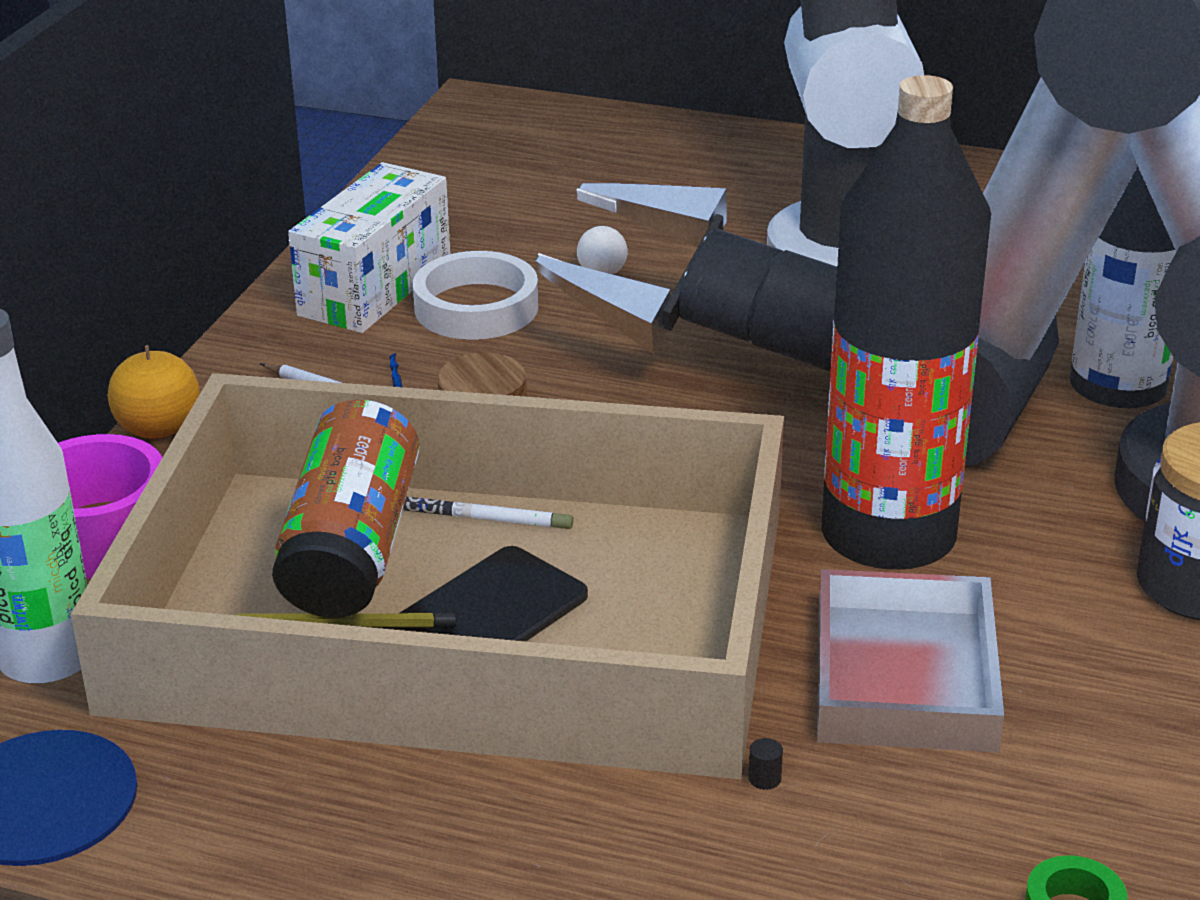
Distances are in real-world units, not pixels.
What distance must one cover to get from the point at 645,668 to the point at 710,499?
0.256 meters

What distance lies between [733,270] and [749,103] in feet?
1.525

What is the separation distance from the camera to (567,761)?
1171 millimetres

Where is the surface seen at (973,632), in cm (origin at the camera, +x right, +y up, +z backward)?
(22.7, -11.1, -125.9)

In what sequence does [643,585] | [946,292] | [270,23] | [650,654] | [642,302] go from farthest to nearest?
[270,23] → [642,302] → [643,585] → [946,292] → [650,654]

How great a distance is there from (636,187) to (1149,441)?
410 mm

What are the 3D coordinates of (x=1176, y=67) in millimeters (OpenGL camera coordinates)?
(330, 219, -1189)

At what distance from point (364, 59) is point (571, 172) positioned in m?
2.110

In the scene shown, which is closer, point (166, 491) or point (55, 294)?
point (166, 491)

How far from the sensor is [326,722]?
118.3 cm

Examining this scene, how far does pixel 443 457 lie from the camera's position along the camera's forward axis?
54.11 inches

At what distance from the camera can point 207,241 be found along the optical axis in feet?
6.333

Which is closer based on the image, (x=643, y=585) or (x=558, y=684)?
(x=558, y=684)

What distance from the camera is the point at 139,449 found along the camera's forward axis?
4.440 ft

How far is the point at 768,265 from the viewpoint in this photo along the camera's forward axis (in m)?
1.453

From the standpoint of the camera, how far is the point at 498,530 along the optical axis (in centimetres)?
135.2

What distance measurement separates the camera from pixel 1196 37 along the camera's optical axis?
117.5 centimetres
